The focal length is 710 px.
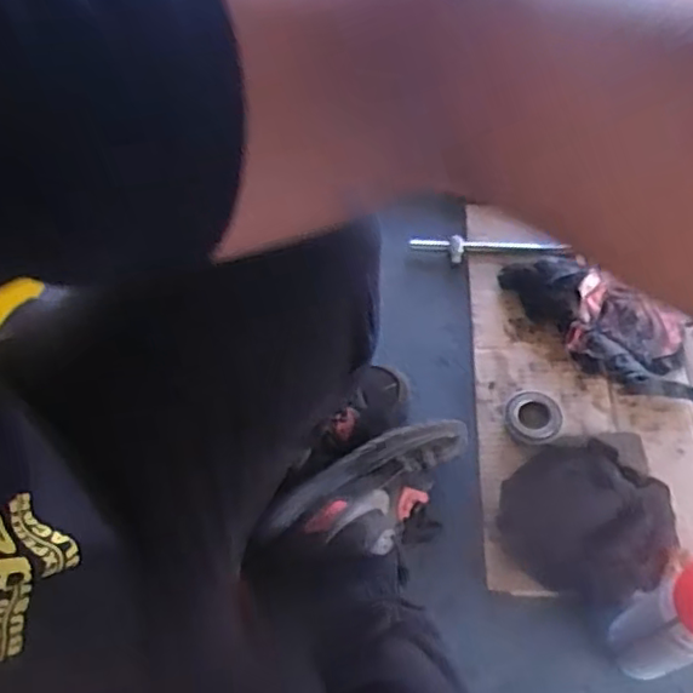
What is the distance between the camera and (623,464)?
81.9cm

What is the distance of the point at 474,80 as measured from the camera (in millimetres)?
236

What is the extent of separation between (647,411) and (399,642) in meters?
0.451

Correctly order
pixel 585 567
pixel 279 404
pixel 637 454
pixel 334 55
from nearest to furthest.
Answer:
pixel 334 55
pixel 279 404
pixel 585 567
pixel 637 454

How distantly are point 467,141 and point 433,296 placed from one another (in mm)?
768

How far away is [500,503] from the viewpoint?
823 millimetres

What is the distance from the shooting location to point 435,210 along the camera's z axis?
3.304 feet

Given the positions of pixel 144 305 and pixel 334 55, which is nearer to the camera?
pixel 334 55

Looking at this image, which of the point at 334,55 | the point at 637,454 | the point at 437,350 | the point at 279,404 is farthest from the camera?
the point at 437,350

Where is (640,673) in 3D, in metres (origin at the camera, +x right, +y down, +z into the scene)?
(0.296, 0.329, 0.711)

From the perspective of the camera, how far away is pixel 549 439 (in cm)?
84.9

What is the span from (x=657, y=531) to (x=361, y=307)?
520 millimetres

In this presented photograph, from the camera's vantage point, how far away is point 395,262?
1034 mm

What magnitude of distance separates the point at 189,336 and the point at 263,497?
5.72 inches

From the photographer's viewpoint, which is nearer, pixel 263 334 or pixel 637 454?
pixel 263 334

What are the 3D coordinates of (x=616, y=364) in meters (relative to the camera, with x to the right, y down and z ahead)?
(0.344, 0.022, 0.900)

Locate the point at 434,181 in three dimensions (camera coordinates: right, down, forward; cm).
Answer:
(3.1, -5.9, 25.1)

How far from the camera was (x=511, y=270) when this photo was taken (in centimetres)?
97.9

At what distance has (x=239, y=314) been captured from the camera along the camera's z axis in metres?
0.461

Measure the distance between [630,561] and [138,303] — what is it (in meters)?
0.598

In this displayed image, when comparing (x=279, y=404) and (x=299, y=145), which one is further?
(x=279, y=404)

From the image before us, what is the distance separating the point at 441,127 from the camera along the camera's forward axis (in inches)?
9.55

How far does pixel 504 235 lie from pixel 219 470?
25.54 inches
